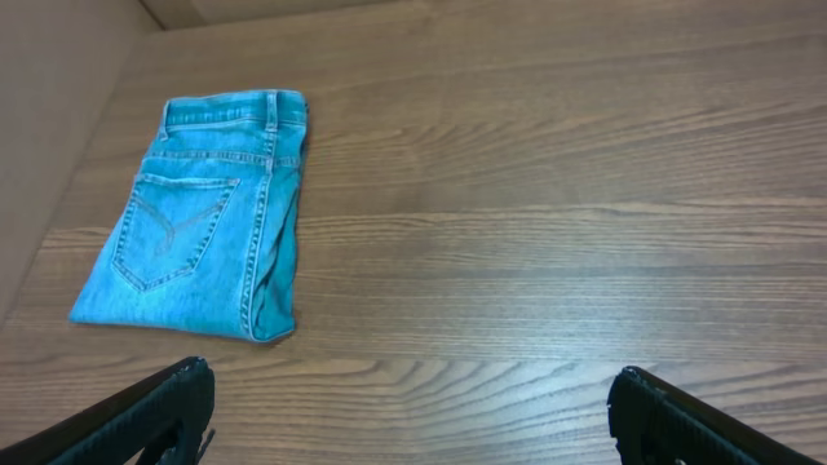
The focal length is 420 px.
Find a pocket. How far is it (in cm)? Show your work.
Pixel: (176, 207)
Endpoints: (152, 288), (187, 179)
Size in the image = √((187 − 152)² + (288 − 179)²) = 114 px
Physical size ≈ 13.5 cm
Depth = focal length × physical size ÷ size in the image = 420 × 13.5 ÷ 114 = 49.7 cm
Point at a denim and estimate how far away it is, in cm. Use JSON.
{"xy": [194, 270], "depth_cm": 44.3}
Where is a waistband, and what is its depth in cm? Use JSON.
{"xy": [274, 107], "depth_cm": 49.1}
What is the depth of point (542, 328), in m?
0.394
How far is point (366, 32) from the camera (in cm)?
61.9
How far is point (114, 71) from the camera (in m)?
0.651
